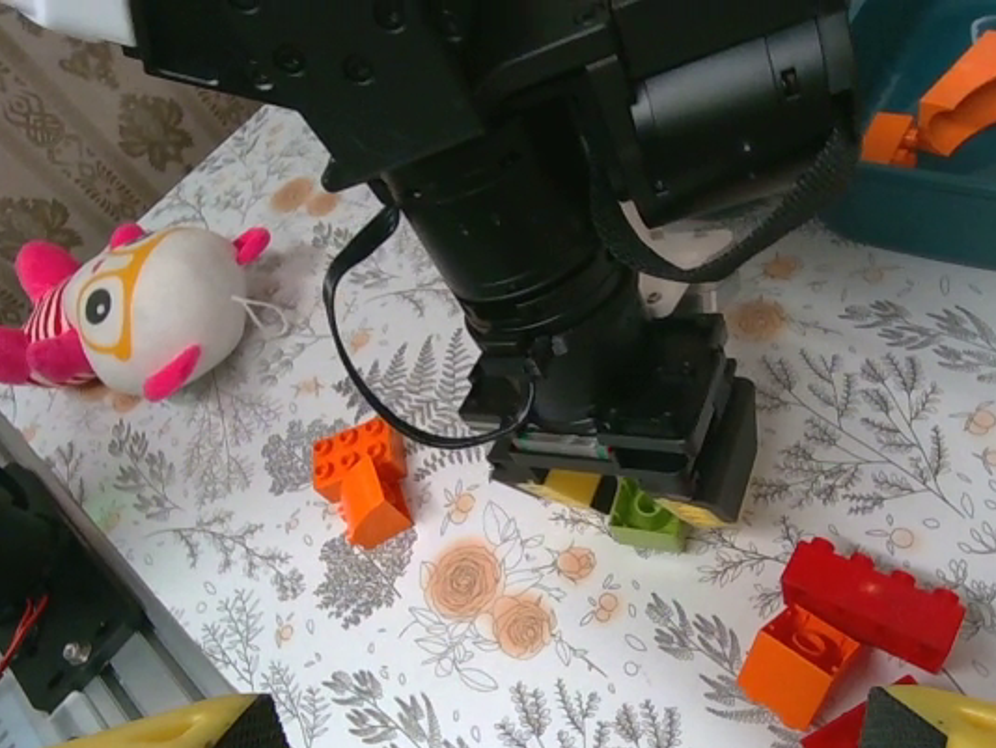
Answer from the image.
Relative to the red lego at (871, 601), does the gripper go away from or toward it when sliding slightly left in the camera's view?
1. away from
2. toward
1

In the camera's view, which way, left or right, should the red lego at (871, 601) be pushed to move it away from the gripper?
1. left
2. right
2

